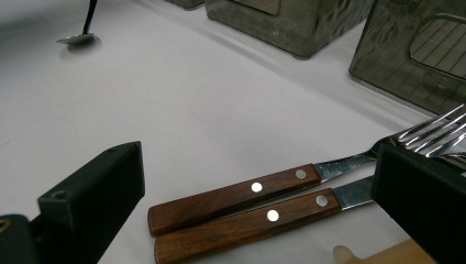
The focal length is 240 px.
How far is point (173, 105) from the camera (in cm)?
19.6
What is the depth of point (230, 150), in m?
0.162
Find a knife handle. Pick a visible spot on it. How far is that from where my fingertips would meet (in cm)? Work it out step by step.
Where the fingertips would meet: pixel (251, 145), depth ≈ 11.2 cm
Knife handle: pixel (181, 212), depth ≈ 12.5 cm
Forward = object depth - fingertip depth = 12.5 - 11.2 = 1.3 cm
Right of the fingertips ≈ -3.5 cm
Down from the fingertips ≈ 3.6 cm
Straight-line distance = sqrt(forward^2 + right^2 + down^2) = sqrt(1.3^2 + (-3.5)^2 + 3.6^2) = 5.2 cm
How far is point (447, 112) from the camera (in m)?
0.156
